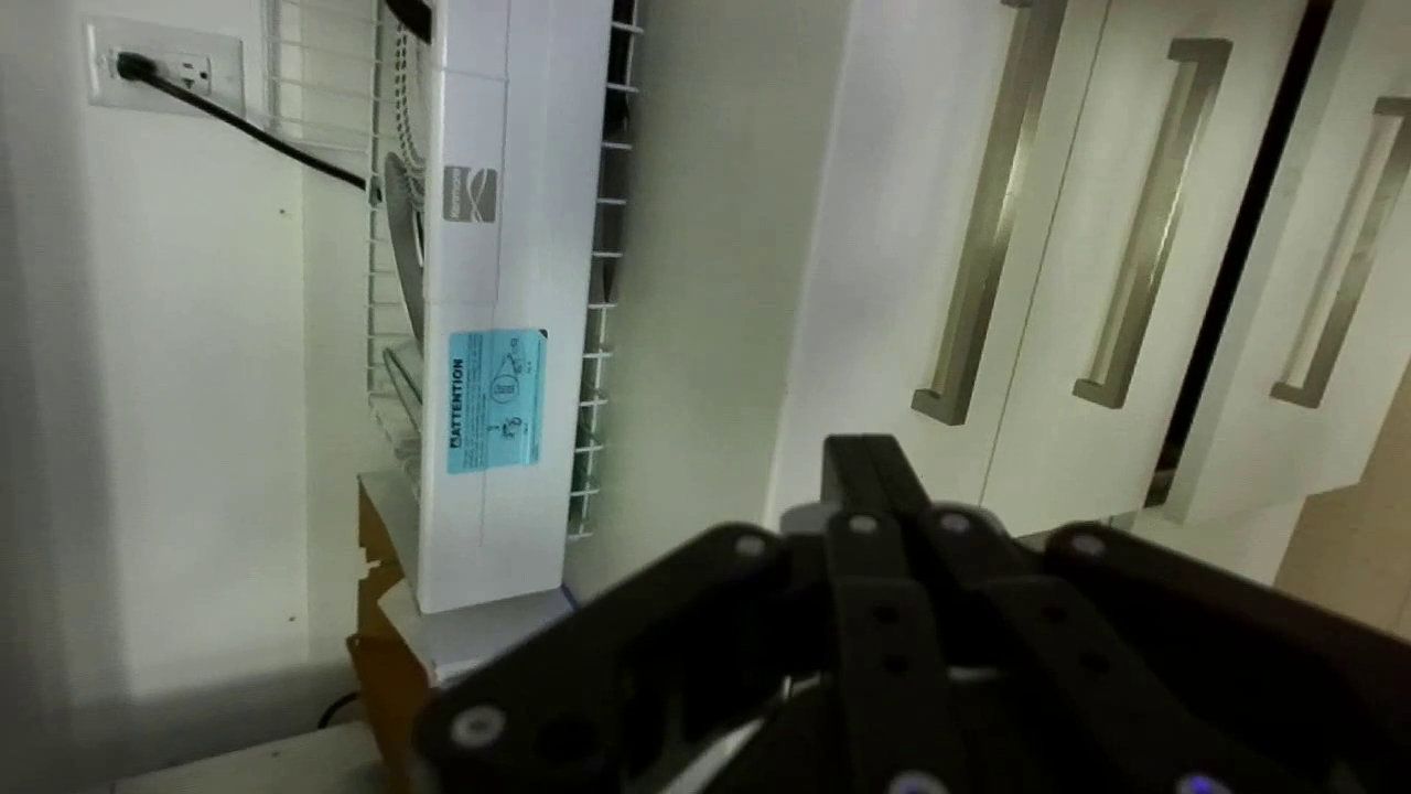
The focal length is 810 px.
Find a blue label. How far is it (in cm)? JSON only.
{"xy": [496, 404], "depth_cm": 52.4}
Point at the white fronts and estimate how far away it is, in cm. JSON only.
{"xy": [1126, 165], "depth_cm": 51.4}
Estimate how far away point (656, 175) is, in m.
0.512
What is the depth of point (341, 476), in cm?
95.1
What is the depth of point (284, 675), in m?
0.996
